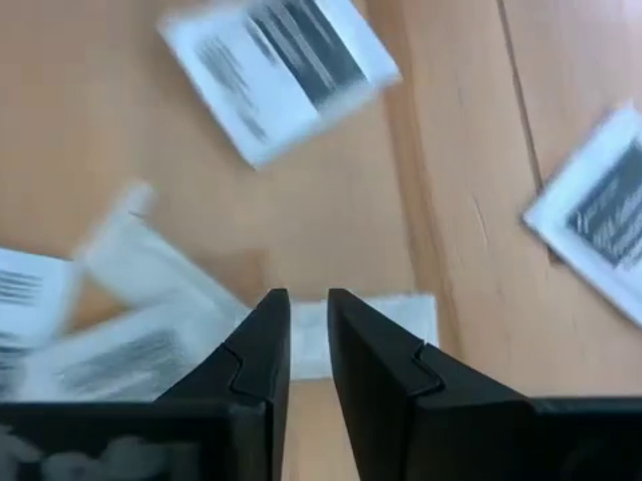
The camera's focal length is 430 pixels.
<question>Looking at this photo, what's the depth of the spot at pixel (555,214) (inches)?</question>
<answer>5.6 in</answer>
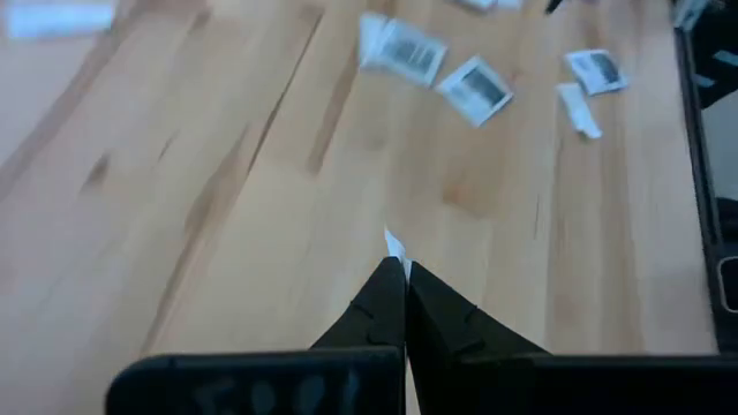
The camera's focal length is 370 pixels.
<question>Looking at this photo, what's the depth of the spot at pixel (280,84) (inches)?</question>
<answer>11.0 in</answer>
